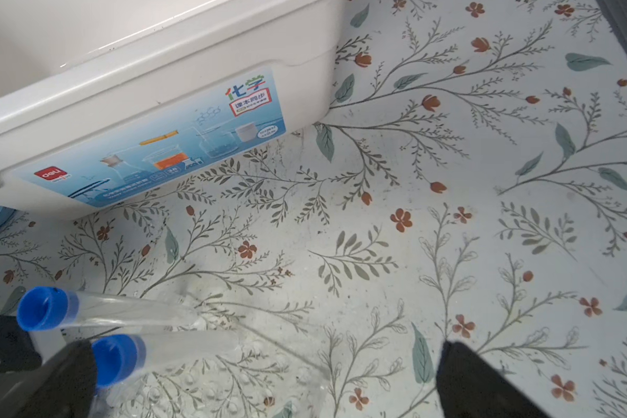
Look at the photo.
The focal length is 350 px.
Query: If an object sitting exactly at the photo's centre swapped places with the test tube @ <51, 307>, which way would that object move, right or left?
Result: Left.
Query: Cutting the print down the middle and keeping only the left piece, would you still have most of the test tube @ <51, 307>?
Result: Yes.
